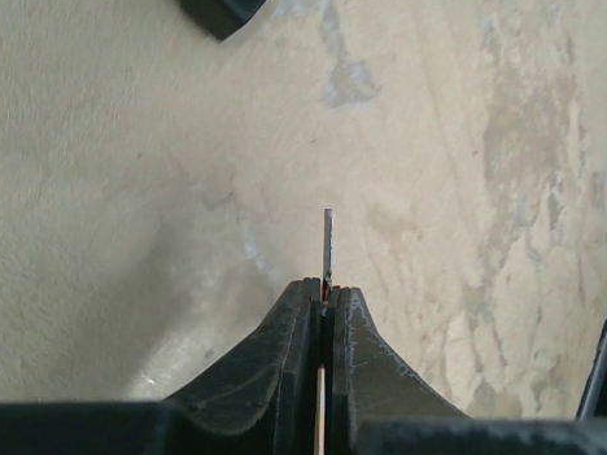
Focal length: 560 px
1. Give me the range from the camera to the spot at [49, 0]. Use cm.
15.7cm
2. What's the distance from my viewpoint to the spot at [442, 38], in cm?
26.4cm
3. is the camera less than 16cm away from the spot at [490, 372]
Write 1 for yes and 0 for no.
0
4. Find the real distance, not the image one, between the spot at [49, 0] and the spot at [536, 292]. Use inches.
10.5in
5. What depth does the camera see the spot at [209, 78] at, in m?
0.185m
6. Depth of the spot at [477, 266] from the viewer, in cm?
27.1cm
